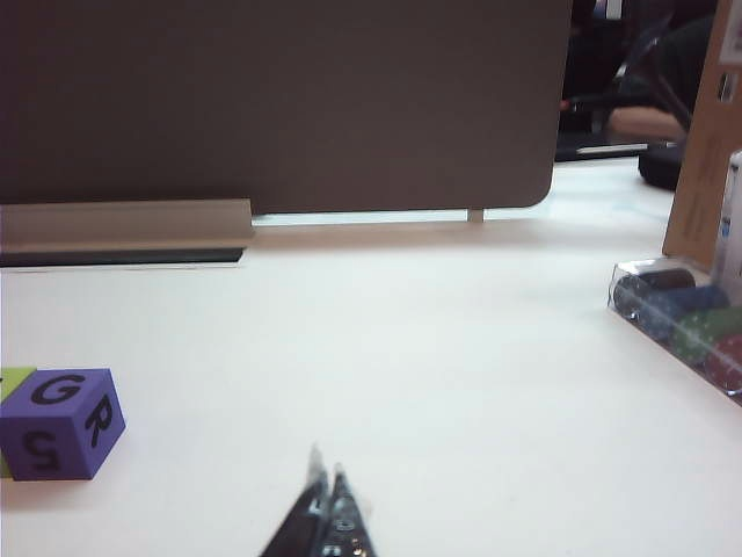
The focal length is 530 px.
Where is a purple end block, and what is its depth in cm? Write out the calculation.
Location: (58, 424)
Endpoints: (62, 369), (62, 479)
Size in the image = 479 - 369 = 110 px
Actual size ~ 6.9 cm
Distance from the camera = focal length * actual size / size in the image = 530 * 6.9 / 110 = 33.2 cm
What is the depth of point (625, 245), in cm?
68.3
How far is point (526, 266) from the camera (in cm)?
62.7
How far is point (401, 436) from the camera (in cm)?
36.0
